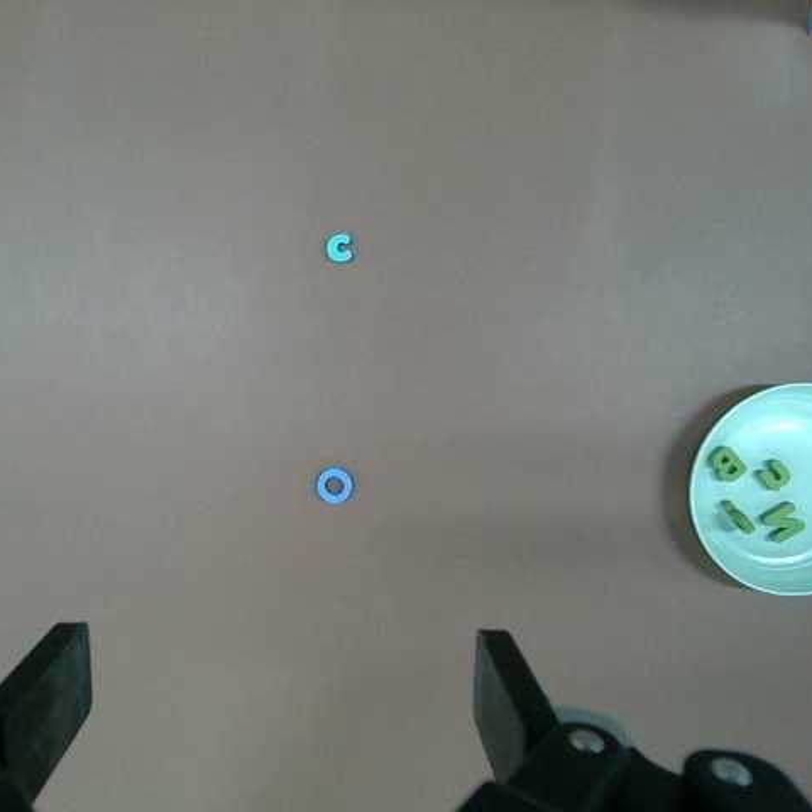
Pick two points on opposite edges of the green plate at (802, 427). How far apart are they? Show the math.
Real size ~ 19.2 cm
Edge pixels: (775, 388), (775, 592)
Size in pixels = 592 - 388 = 204 px
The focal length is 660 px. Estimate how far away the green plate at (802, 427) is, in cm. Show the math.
Depth = focal length * real size / size in pixels = 660 * 19.2 / 204 = 62.1 cm
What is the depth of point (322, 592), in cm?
63.5
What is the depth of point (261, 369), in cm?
61.9
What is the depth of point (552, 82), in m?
0.597
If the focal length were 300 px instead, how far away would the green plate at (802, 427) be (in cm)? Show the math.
Depth = focal length * real size / size in pixels = 300 * 19.2 / 204 = 28.2 cm
